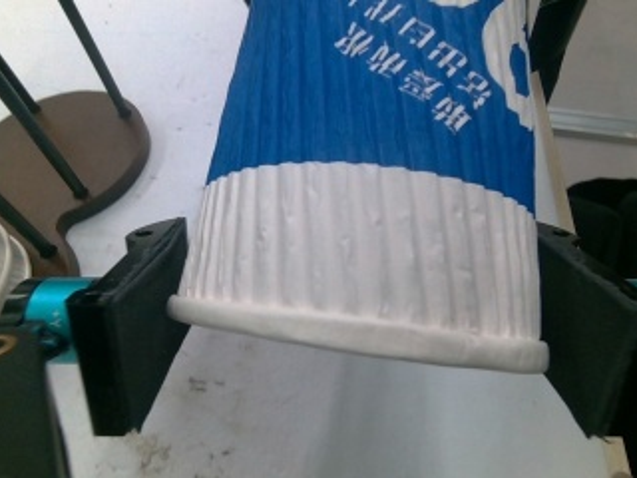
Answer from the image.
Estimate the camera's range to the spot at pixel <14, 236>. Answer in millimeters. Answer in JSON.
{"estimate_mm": 215}

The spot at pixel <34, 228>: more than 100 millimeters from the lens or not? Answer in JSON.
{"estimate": true}

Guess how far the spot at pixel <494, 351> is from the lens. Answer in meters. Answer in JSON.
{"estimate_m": 0.069}

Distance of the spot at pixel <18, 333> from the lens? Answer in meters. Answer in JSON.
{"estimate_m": 0.065}

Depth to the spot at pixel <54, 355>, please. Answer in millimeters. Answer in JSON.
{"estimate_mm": 74}

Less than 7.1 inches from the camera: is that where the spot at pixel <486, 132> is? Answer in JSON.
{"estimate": true}

